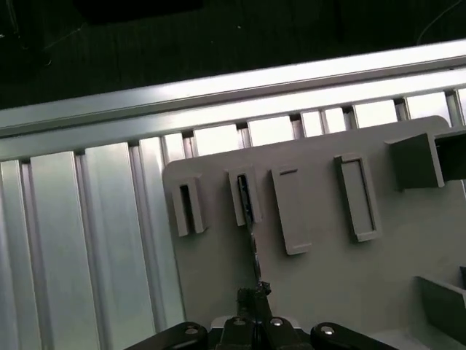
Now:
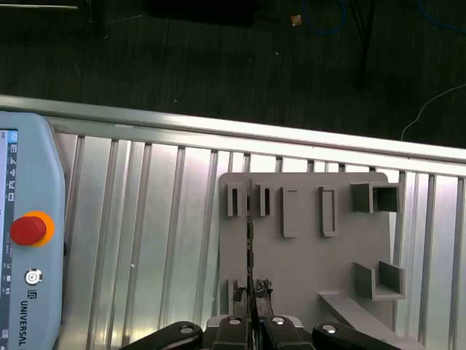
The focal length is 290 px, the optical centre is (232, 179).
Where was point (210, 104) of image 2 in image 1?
hidden
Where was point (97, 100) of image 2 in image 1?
hidden
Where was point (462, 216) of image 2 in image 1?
hidden
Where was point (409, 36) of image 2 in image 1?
out of view
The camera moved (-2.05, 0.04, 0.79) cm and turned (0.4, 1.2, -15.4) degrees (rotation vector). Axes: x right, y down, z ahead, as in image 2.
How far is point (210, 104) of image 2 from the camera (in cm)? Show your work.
In image 1: hidden, so can't triangulate
Depth: about 96.5 cm
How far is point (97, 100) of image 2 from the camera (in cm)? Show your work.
In image 1: hidden, so can't triangulate
Depth: about 94.1 cm
